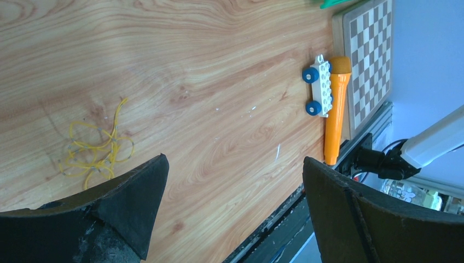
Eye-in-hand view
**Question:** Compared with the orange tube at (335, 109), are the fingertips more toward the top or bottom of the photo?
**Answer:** bottom

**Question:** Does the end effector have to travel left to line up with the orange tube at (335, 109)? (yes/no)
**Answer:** no

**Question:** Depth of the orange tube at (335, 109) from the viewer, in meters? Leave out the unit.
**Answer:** 0.483

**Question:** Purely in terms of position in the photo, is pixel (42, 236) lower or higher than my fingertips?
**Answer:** lower

